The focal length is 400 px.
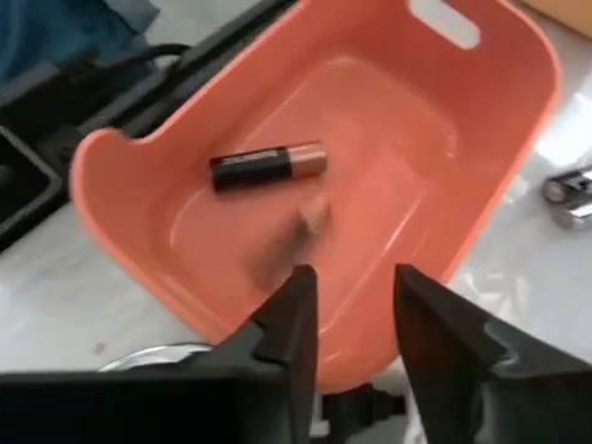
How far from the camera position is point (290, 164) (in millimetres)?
167

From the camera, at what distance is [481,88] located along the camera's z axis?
0.569 feet

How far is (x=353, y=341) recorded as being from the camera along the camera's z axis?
0.152 meters

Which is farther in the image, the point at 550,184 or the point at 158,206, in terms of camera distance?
the point at 550,184

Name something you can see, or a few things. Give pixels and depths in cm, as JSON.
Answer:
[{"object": "orange tray", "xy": [507, 111], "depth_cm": 16.8}]

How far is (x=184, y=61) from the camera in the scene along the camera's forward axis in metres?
0.198

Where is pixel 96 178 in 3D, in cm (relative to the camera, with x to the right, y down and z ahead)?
(-5.9, -1.3, 12.2)

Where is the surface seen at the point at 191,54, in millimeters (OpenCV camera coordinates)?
(-51, -82, 200)

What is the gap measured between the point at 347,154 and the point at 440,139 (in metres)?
0.049

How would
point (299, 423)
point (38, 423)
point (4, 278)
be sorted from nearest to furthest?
point (38, 423) < point (299, 423) < point (4, 278)

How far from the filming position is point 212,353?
2.52 inches

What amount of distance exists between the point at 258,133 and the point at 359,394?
0.114 meters

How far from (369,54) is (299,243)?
0.096 meters

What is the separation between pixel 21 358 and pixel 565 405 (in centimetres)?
17.0

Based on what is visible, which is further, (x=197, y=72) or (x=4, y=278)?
(x=197, y=72)

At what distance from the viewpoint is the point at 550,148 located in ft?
0.688

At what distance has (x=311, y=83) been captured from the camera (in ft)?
0.628

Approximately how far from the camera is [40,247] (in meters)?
0.163
